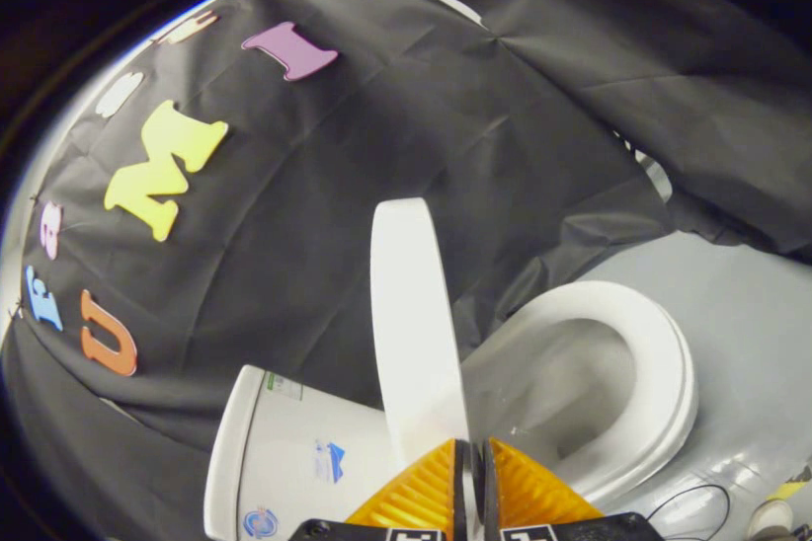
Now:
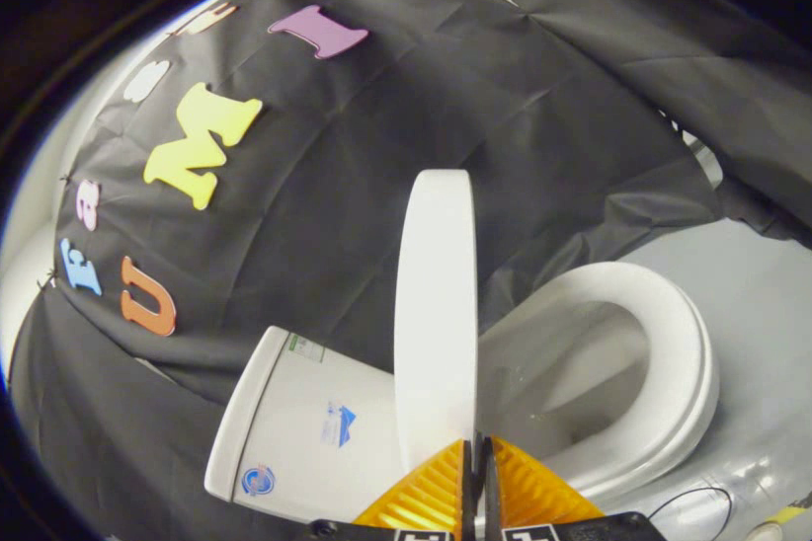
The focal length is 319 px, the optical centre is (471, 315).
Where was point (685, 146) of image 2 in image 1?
[636, 164]
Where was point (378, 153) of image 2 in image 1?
[341, 182]
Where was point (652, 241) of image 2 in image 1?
[609, 258]
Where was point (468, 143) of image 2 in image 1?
[430, 171]
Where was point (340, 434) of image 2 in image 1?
[333, 471]
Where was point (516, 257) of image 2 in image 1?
[477, 284]
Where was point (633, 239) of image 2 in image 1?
[590, 258]
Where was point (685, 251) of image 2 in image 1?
[641, 265]
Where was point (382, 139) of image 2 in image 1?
[345, 168]
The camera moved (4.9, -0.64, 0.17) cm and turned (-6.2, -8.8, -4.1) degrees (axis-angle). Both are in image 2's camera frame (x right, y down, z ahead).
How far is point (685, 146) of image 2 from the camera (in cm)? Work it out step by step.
Same point in image 1: (636, 164)
Lens distortion: too large to triangulate
Depth ≈ 63.9 cm
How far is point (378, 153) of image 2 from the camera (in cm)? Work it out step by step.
Same point in image 1: (341, 182)
Lens distortion: too large to triangulate
Depth ≈ 75.7 cm
